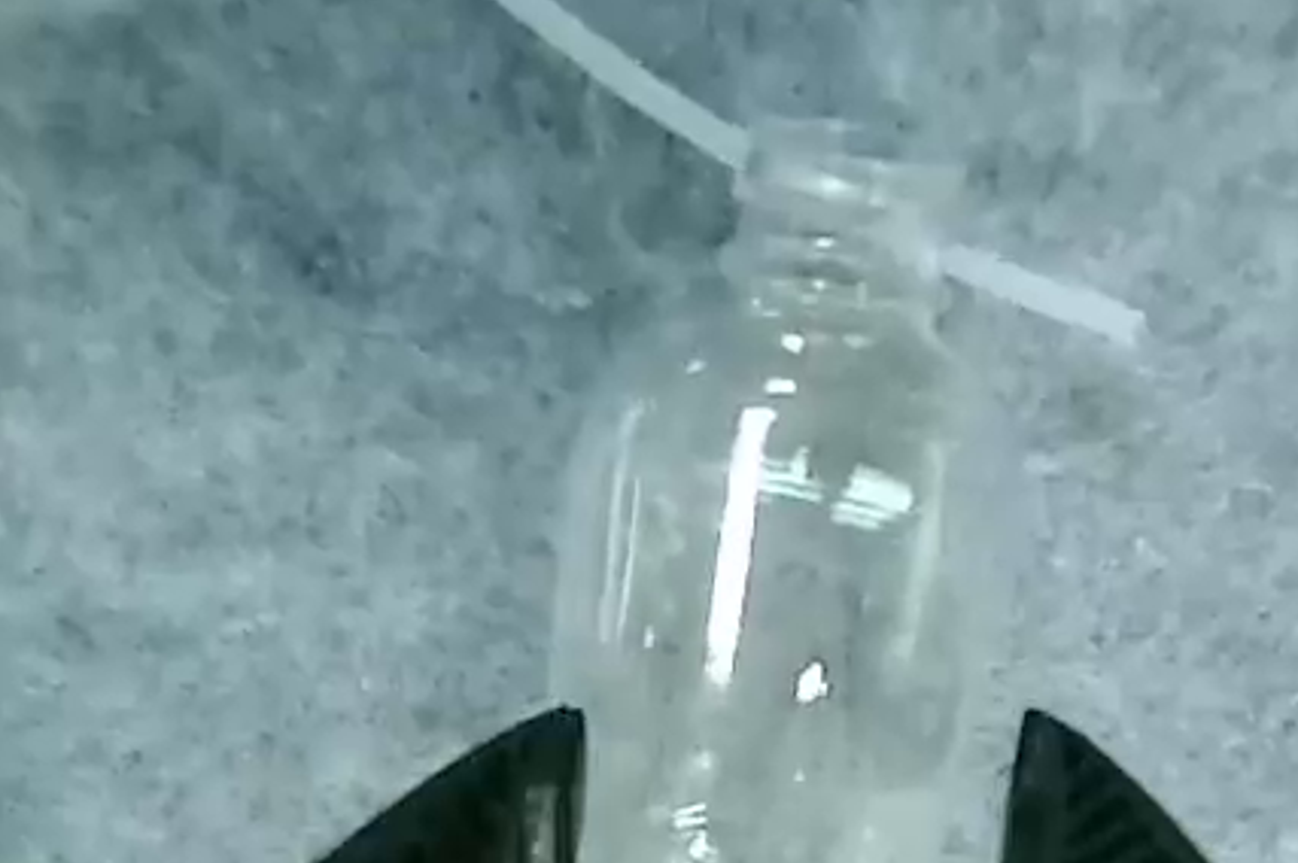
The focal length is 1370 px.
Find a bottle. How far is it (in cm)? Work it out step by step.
Position in the image: (755, 591)
Opposite edges: (555, 664), (958, 697)
Apparent span = sqrt((958 - 555)^2 + (697 - 664)^2) = 404 px
Actual span ≈ 4.5 cm
Distance = focal length * actual span / apparent span = 1370 * 4.5 / 404 = 15.3 cm
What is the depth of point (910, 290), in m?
0.138
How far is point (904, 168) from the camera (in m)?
0.133
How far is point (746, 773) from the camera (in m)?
0.151
